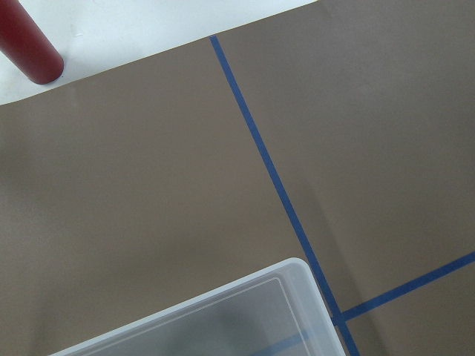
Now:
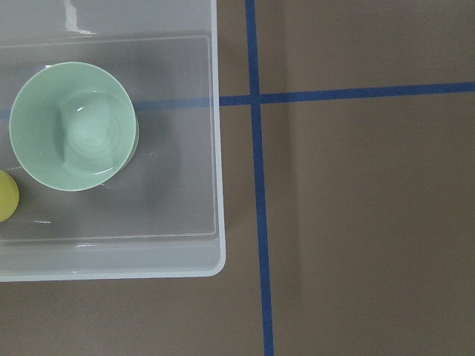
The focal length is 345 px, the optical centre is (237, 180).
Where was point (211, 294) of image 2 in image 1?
out of view
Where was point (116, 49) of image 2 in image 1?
[199, 317]
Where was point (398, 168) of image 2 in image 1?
out of view
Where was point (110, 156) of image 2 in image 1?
out of view
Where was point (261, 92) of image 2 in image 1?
[342, 310]
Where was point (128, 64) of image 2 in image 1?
[215, 327]
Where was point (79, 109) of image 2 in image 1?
out of view
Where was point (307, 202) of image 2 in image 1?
out of view
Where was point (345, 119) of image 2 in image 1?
[421, 308]
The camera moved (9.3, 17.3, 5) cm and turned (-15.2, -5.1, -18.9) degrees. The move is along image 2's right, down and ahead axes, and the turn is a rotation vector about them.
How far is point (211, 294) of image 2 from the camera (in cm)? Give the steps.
Same point in image 1: out of view, so can't triangulate
Estimated depth ≈ 36.4 cm
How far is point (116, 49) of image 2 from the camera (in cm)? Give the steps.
Same point in image 1: (199, 317)
Lens distortion: small
With the camera's turn undone = (199, 317) rotated by (15.2, 5.1, 18.9) degrees = (206, 207)
Disparity in y = 207 - 49 = 158 px
Pixels from centre = 207 - 180 = 27 px
Depth = (focal length × move down - pixels from centre × move ahead) / disparity = (345 × 17.3 - 27 × 5) / 158 = (5968.5 - 135) / 158 = 5833.5 / 158 = 36.9 cm
